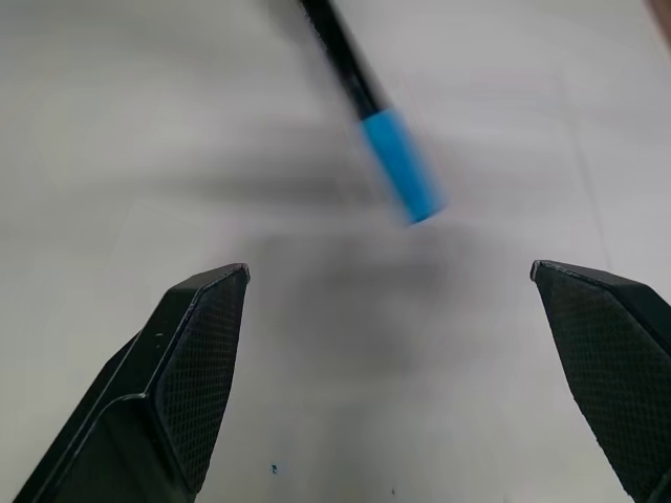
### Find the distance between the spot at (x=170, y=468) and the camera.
Depth: 2.5 inches.

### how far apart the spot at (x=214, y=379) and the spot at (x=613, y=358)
About 2.9 inches apart.

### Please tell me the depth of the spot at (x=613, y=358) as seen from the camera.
Around 2.9 inches.

